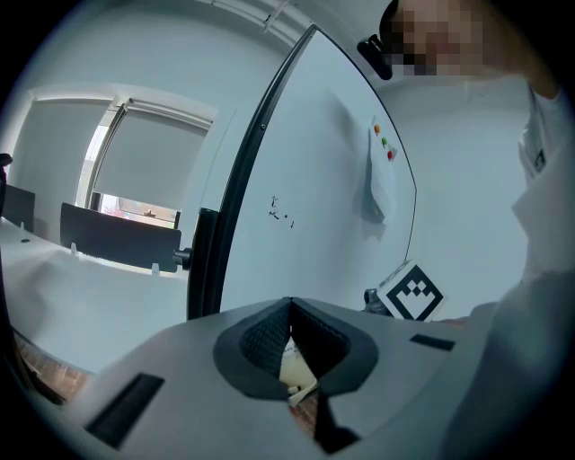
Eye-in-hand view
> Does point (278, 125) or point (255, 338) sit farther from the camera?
point (278, 125)
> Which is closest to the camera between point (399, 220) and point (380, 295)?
point (380, 295)
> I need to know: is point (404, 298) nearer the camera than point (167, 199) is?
Yes
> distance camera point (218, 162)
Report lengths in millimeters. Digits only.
713
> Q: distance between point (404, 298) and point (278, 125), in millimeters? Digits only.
253
